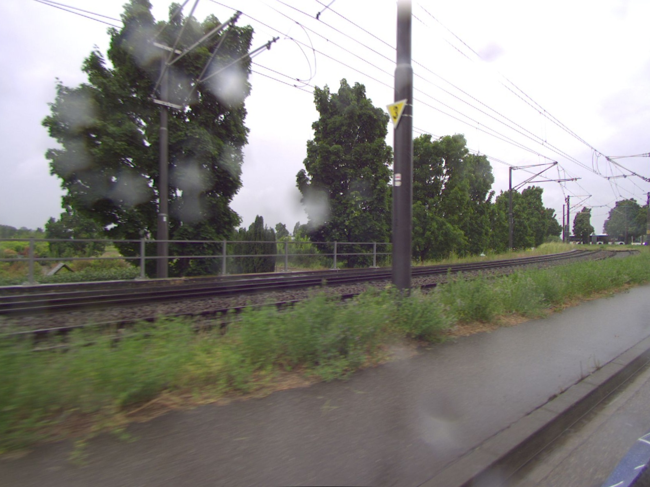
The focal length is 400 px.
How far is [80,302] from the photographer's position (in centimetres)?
728

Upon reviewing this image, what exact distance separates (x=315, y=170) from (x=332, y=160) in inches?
38.5

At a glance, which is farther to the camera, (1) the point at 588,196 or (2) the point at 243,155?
(1) the point at 588,196

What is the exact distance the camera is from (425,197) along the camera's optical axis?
27110mm

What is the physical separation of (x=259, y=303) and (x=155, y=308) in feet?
6.18

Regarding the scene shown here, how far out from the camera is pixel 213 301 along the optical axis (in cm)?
819

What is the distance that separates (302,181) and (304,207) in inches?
53.5

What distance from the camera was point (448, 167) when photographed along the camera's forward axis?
1095 inches

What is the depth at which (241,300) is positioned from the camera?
856 cm

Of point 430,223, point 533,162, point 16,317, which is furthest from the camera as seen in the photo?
point 533,162

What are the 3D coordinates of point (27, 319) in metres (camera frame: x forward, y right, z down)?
(6.25, -4.57, 1.13)

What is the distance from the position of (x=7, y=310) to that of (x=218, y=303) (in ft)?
11.2

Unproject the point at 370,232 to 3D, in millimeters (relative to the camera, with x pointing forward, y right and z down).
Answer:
(20177, 2266, -538)

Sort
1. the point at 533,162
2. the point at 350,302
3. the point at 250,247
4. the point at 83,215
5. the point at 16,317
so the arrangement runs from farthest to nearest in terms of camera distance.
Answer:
the point at 533,162 → the point at 250,247 → the point at 83,215 → the point at 350,302 → the point at 16,317

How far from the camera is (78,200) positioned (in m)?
13.5

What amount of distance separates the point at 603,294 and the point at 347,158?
521 inches

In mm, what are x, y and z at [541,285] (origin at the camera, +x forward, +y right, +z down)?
(7898, 4245, 784)

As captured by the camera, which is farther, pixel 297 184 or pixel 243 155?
pixel 297 184

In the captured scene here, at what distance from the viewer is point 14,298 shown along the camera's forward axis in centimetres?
863

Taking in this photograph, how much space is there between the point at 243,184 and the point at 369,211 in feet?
26.5

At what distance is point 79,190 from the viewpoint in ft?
43.0

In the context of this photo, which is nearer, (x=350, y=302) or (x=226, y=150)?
(x=350, y=302)

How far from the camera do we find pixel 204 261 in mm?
14294
